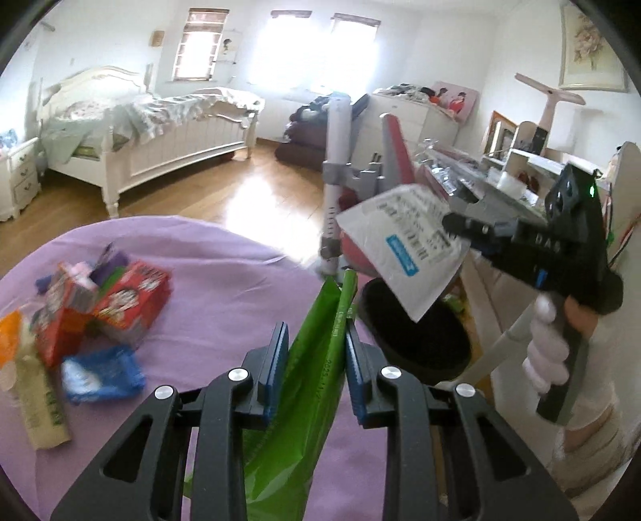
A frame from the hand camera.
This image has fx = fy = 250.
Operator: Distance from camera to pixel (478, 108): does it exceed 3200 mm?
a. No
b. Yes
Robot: a
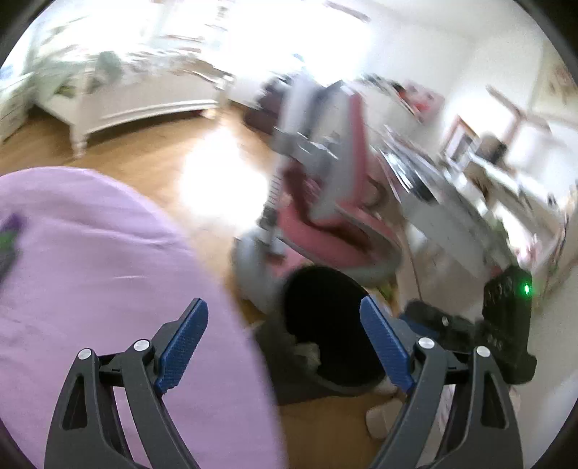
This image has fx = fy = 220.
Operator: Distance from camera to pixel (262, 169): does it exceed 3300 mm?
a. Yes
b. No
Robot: b
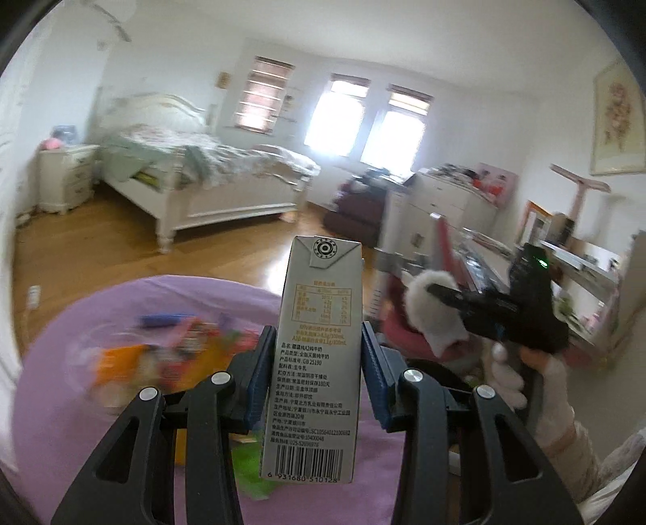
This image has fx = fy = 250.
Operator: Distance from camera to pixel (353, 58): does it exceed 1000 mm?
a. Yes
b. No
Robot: a
